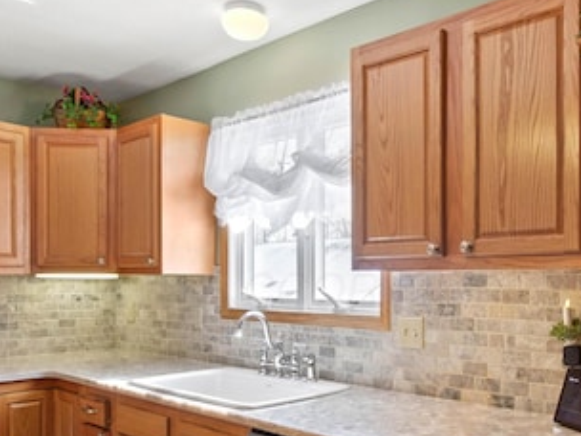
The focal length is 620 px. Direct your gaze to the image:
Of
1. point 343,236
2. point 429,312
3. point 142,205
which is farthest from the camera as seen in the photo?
point 142,205

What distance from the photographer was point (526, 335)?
195cm

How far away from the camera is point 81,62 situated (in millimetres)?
3415

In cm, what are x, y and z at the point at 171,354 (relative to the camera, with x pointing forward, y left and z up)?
(350, 65, -77)

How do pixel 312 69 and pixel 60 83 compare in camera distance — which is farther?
pixel 60 83

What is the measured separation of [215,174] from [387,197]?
126 cm

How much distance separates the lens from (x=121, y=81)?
3.71 m

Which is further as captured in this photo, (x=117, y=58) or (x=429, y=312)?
(x=117, y=58)

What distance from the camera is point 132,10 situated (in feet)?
9.07

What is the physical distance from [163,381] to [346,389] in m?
0.82

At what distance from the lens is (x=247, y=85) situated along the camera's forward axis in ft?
10.4

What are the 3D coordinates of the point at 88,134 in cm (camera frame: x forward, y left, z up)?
(343, 102, 41)

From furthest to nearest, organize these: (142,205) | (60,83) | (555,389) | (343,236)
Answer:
(60,83) > (142,205) > (343,236) > (555,389)

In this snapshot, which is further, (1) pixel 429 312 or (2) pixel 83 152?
(2) pixel 83 152

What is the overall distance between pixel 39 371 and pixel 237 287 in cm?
101

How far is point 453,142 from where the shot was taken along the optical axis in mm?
1886

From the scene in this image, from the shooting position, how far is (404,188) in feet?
6.52

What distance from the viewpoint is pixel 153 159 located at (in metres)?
3.13

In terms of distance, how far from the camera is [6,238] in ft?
10.8

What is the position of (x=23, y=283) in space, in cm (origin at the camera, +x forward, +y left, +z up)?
(364, 146, -38)

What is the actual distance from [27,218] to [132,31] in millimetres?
1124

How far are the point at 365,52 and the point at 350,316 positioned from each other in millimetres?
1032

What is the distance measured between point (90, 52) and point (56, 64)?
0.29 m
